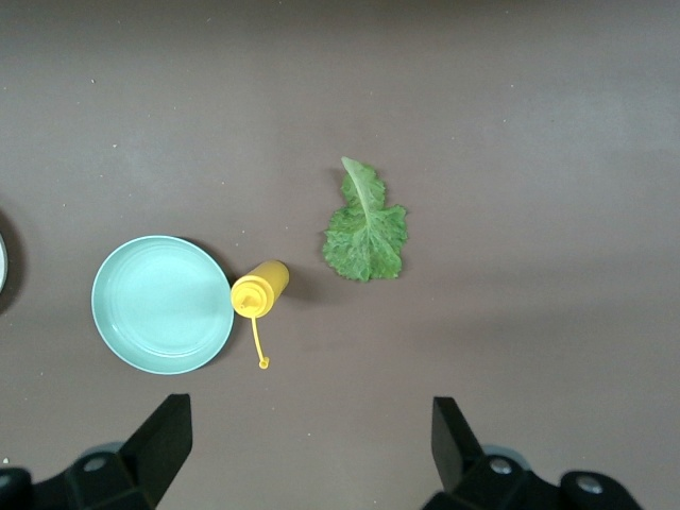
Q1. Work out how much the end effector should move sideways and vertically to point at the lettuce leaf. Roughly is fine.
A1. 5 centimetres right, then 4 centimetres up

Q2. If the jaws kept going straight ahead, would they pass within 5 centimetres of the yellow squeeze bottle? (yes/no)
A2. No

Q3. After going 30 centimetres forward, am I still short of the lettuce leaf? (yes/no)
A3. Yes

Q4. How far forward must the end effector still travel before its fingertips draw even with the yellow squeeze bottle? Roughly is fine.
A4. Approximately 27 centimetres

